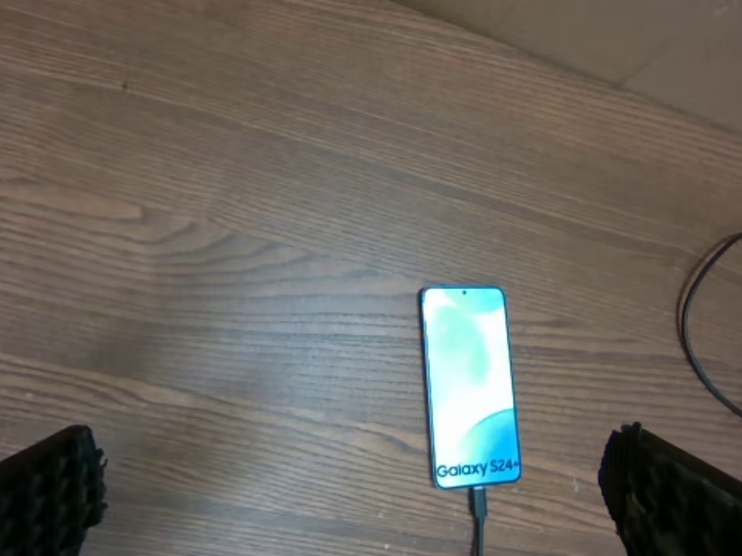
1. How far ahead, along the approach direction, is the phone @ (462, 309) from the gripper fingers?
Something like 11.4 inches.
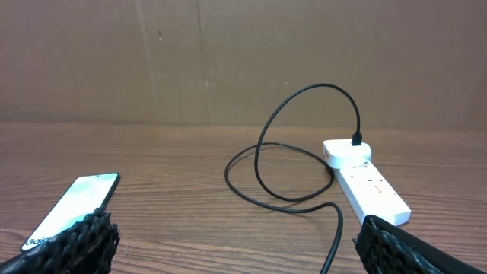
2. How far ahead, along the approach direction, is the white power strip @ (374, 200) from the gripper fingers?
Something like 7.7 inches.
